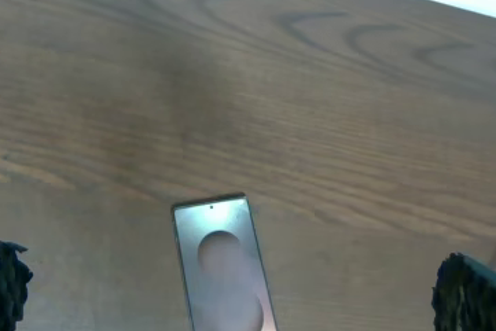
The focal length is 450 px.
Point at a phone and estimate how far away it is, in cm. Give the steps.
Pixel: (219, 253)
Edges: (185, 293), (265, 280)
Apparent size = √((265 - 185)² + (293 - 280)²) = 81 px
True size ≈ 7.8 cm
Distance = focal length × true size / apparent size = 450 × 7.8 / 81 = 43.3 cm
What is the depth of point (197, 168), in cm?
45.7
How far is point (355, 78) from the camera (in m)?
0.559
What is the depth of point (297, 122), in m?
0.510
